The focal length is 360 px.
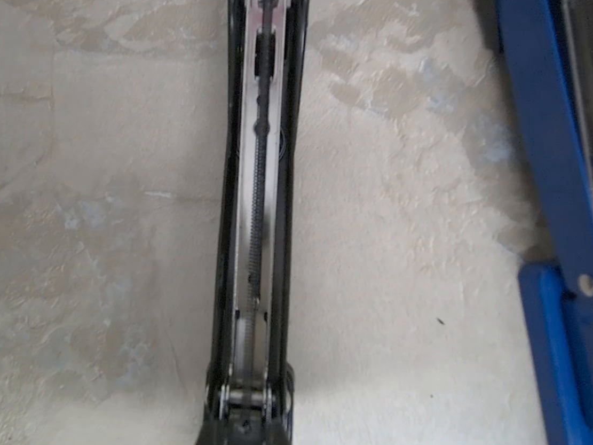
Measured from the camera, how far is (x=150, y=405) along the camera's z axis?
0.422 feet

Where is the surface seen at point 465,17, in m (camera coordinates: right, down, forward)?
(0.063, -0.073, 0.153)

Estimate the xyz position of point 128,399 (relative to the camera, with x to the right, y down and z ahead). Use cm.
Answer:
(-6.6, 6.5, 12.8)

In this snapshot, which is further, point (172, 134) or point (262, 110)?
point (172, 134)

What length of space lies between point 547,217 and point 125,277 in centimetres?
15.1

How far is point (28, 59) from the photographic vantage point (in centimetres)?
14.1

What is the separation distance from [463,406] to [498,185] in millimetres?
76

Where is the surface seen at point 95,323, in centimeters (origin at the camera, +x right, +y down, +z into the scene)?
(-8.1, 3.8, 13.1)

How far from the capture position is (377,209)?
0.143m

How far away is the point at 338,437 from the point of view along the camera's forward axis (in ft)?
0.434

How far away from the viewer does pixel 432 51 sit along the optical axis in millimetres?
151

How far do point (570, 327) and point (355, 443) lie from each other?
80 millimetres

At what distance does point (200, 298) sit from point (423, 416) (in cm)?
9.1

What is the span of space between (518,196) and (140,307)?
0.147 meters

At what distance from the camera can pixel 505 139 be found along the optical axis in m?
0.149

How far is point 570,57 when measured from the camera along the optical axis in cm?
12.5

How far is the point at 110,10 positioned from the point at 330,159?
110 mm

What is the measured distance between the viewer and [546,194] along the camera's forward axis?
131 mm

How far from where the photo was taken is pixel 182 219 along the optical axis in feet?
0.451

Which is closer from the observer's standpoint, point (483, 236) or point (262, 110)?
point (262, 110)

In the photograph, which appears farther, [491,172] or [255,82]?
[491,172]
